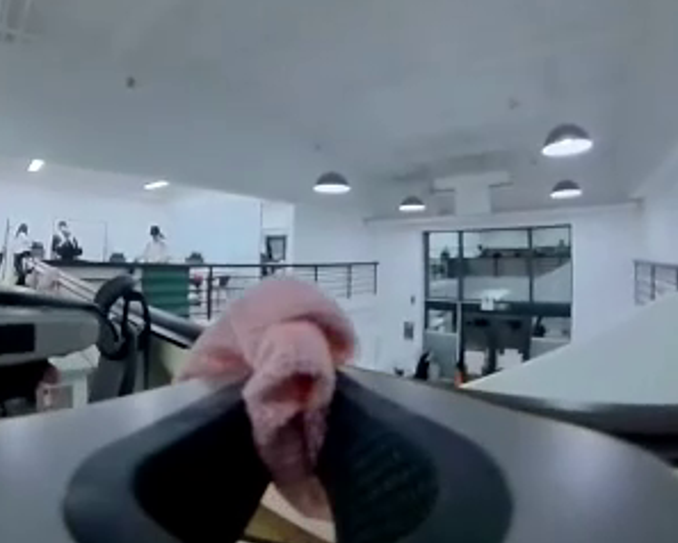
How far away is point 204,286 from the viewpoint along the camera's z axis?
550.8cm

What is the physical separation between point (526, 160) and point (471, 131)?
60.16 inches

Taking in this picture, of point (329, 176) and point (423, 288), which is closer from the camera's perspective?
point (329, 176)

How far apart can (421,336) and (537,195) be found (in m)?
3.712

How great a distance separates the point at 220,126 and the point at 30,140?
7.706 feet

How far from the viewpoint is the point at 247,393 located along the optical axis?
0.292 ft

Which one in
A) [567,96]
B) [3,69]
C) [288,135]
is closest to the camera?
[3,69]

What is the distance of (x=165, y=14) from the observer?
2.448m

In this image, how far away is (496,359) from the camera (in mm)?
6693

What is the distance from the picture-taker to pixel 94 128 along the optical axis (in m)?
3.155

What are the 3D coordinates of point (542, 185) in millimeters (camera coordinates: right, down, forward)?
(3586, -1358, 5538)

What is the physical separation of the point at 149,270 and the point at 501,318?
619.9 centimetres

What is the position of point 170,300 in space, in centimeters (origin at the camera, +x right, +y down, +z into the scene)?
(-230.3, 45.9, 448.4)

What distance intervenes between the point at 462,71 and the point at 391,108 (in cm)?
112.4

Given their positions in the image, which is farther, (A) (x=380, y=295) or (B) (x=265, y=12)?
(A) (x=380, y=295)

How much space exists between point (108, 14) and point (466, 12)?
11.546 ft

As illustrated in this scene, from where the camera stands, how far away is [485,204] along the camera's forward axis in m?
5.711

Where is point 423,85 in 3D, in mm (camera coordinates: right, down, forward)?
(1076, -2204, 3747)

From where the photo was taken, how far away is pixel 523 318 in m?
6.300

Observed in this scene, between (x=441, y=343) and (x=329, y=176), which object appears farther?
(x=441, y=343)

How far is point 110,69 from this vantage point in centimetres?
295.5

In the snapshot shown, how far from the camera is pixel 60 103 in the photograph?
278.9 cm

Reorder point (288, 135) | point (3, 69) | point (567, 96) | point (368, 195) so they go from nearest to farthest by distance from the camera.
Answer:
point (3, 69) → point (567, 96) → point (288, 135) → point (368, 195)
